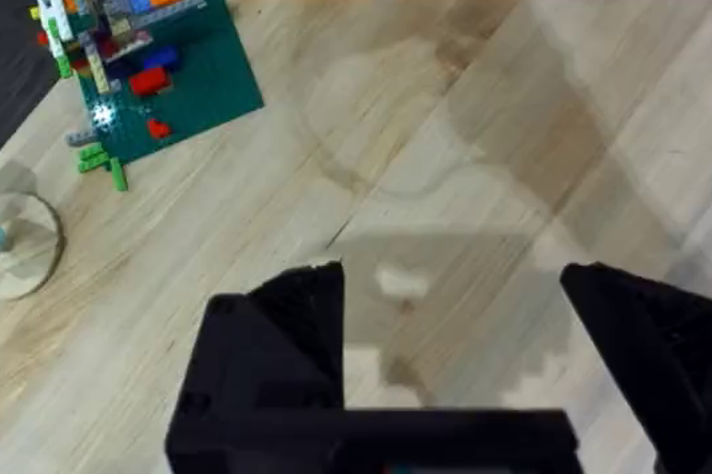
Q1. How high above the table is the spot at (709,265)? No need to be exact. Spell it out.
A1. Zero millimetres.

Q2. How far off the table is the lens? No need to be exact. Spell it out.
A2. Four hundred thirteen millimetres.

